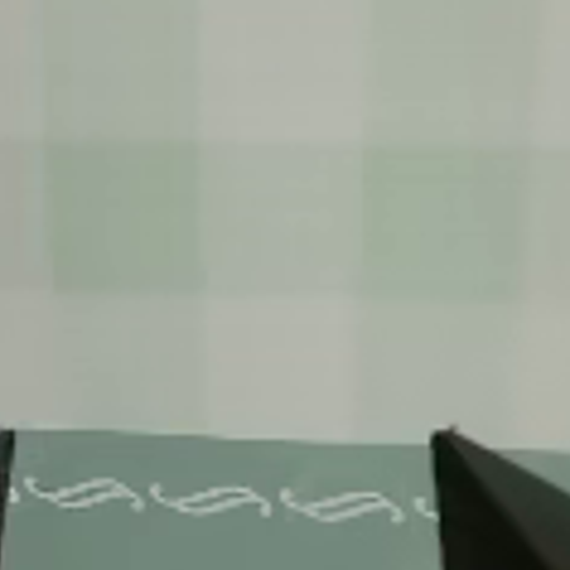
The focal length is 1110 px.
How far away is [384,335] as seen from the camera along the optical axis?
291mm

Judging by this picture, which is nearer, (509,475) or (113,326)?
(509,475)

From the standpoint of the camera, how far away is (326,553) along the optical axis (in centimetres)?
31.4

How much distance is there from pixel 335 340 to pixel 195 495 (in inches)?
2.41

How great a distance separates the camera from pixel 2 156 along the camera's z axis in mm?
281

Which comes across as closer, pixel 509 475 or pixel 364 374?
pixel 509 475

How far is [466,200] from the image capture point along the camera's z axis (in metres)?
0.278

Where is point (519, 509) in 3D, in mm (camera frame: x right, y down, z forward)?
(34, 32, 163)

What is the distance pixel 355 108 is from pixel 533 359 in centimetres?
8.0

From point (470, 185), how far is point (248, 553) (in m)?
0.121

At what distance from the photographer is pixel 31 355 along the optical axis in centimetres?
29.9

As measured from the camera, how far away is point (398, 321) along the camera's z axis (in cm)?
29.0

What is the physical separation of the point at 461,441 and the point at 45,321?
0.462 ft

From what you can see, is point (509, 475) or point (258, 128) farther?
point (258, 128)

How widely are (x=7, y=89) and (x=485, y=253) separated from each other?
0.128 meters

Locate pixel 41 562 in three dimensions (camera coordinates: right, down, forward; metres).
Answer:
(-0.071, 0.081, 0.321)

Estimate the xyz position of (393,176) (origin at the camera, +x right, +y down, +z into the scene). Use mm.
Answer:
(27, -27, 277)

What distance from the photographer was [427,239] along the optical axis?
0.924ft

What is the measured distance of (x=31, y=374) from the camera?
11.86 inches

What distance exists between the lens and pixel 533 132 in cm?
27.1
